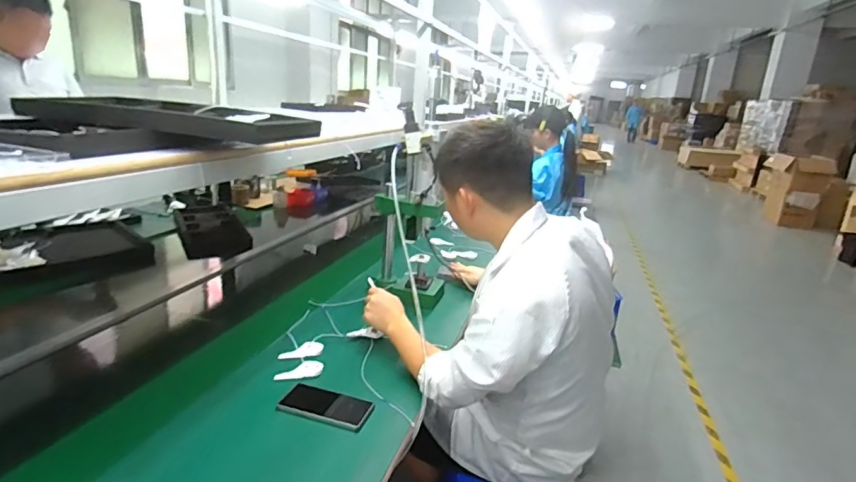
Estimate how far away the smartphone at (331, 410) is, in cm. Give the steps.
Edges: (285, 395), (368, 418)
Real span parallel to the image plane: about 16.1 cm
Span in the image = sqrt((368 - 285)^2 + (418 - 395)^2) = 86 px
Focal length: about 480 px
Depth = focal length * real span / span in the image = 480 * 16.1 / 86 = 89.9 cm
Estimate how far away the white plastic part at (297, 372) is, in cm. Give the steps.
Edges: (274, 376), (323, 369)
Real span parallel to the image plane: about 10.2 cm
Span in the image = sqrt((323 - 274)^2 + (376 - 369)^2) = 49 px
Depth = focal length * real span / span in the image = 480 * 10.2 / 49 = 99.9 cm
